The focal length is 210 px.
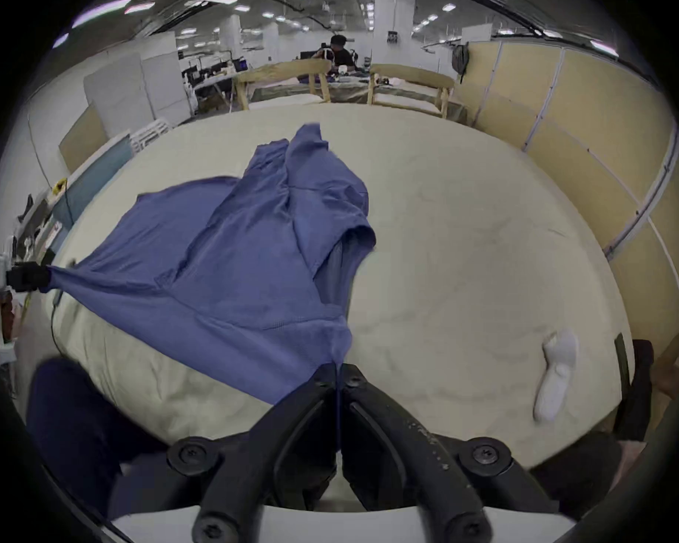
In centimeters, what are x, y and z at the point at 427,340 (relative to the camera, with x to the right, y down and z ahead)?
(9.3, 7.3, 20.1)

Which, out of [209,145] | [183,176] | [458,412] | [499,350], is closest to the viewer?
[458,412]

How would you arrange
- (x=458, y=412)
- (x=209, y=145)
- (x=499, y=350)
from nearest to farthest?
(x=458, y=412), (x=499, y=350), (x=209, y=145)

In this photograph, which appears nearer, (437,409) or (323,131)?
(437,409)

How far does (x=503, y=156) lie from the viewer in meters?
0.56

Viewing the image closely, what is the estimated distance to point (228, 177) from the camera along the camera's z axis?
13.99 inches

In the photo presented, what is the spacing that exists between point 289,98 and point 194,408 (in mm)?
1583

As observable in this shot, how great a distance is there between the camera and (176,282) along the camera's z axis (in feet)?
0.68

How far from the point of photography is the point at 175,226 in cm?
27.1

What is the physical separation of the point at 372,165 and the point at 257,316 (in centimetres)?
36.5

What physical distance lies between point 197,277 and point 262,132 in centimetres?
55.1

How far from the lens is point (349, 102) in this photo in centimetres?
146.7

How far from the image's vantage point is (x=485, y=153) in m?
0.53

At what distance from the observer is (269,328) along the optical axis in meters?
0.18

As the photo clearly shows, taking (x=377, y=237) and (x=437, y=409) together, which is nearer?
(x=437, y=409)

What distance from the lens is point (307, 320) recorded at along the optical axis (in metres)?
0.18

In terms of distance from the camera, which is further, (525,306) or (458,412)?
(525,306)

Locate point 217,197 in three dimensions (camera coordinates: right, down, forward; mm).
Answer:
(-208, -127, 307)

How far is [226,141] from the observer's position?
51.3cm

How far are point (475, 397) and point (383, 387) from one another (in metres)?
0.10

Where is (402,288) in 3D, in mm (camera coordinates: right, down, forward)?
(73, 20, 236)

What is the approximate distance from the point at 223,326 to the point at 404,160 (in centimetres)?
46.3

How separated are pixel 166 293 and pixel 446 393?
33.3 cm
